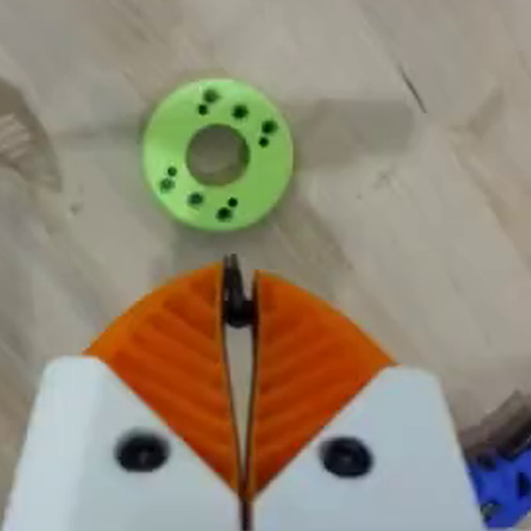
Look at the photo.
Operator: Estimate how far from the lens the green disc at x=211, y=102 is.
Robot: 0.419 metres
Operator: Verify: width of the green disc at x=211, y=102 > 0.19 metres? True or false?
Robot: False
